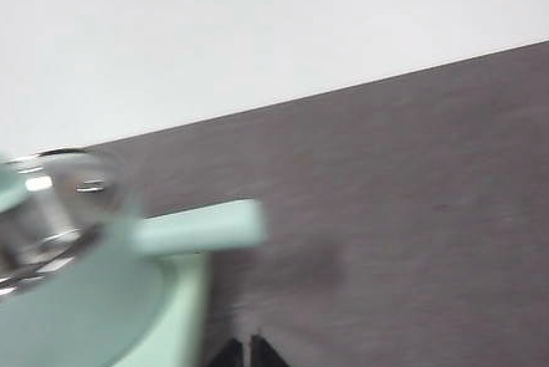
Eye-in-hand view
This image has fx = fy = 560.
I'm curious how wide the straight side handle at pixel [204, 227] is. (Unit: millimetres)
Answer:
My estimate is 28 mm.
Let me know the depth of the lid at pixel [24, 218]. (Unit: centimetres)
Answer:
Around 36.1 cm.
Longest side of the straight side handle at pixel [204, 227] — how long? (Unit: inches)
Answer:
Approximately 3.3 in.
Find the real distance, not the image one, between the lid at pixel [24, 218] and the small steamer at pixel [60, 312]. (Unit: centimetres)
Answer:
I'd say 7.2 cm.
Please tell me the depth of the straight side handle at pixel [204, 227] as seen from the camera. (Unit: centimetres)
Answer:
Somewhere near 35.1 cm.
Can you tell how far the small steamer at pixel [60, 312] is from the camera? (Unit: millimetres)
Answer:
330 mm.
